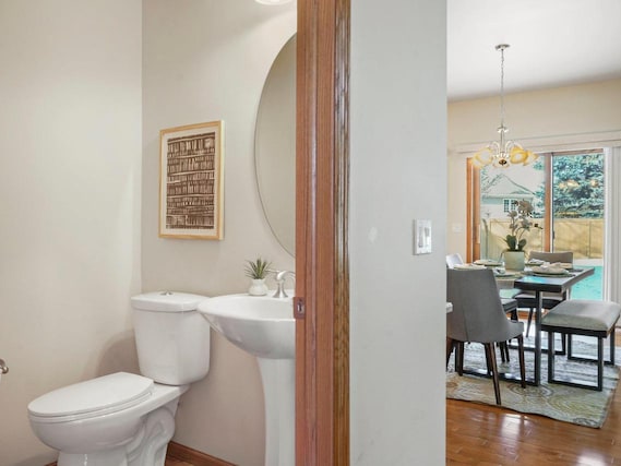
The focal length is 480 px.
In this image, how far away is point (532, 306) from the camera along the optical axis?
395cm

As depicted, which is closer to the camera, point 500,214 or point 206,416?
point 206,416

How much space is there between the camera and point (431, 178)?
160 cm

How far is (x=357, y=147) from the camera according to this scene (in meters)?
1.18

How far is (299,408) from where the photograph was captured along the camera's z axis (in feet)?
3.80

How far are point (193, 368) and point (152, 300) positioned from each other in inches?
13.8

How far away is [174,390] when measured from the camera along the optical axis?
82.3 inches

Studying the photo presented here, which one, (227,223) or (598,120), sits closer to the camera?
(227,223)

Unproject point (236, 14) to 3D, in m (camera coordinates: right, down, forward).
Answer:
(-0.33, -0.97, 2.14)

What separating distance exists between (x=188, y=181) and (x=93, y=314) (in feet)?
2.65

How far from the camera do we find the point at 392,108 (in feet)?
4.42

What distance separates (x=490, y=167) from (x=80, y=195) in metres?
5.12

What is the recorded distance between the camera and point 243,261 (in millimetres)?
2127

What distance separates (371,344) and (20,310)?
5.49 feet

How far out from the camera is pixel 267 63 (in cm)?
204

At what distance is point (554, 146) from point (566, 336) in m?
2.19

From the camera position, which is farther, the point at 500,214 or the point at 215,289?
the point at 500,214

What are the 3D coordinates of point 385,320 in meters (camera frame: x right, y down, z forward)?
(0.21, 0.24, 1.32)

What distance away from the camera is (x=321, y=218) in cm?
113

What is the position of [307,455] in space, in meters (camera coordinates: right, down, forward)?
(-0.01, 0.53, 1.14)

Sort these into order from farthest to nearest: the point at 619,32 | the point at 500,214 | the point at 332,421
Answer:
the point at 500,214 → the point at 619,32 → the point at 332,421

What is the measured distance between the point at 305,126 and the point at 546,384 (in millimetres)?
2958

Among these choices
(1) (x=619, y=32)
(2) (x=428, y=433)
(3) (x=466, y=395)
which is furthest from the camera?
(1) (x=619, y=32)
